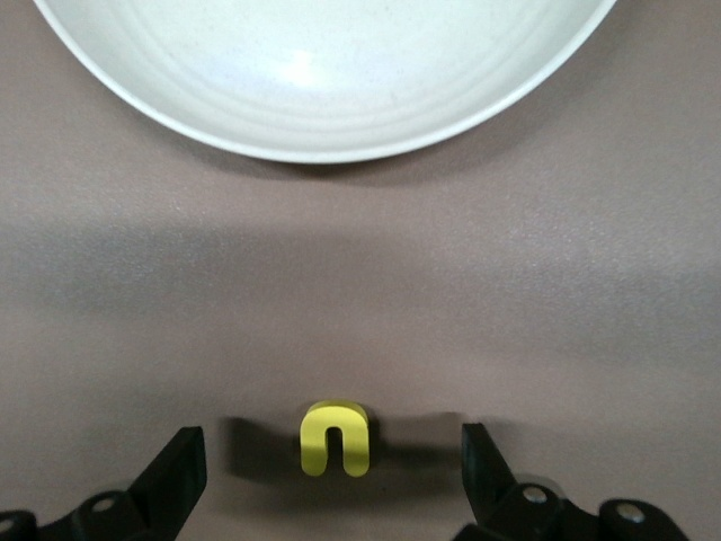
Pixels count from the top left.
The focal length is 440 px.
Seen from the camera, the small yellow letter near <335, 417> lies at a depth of 0.150 m.
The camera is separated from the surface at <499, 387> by 0.154 m.
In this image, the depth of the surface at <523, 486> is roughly 0.109 m.
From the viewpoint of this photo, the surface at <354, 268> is 0.155 m away.
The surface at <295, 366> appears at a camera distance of 0.157 m.
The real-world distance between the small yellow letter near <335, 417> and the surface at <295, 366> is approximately 0.023 m.
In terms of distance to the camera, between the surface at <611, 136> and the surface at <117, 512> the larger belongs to the surface at <611, 136>.
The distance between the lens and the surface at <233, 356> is 0.158 m.
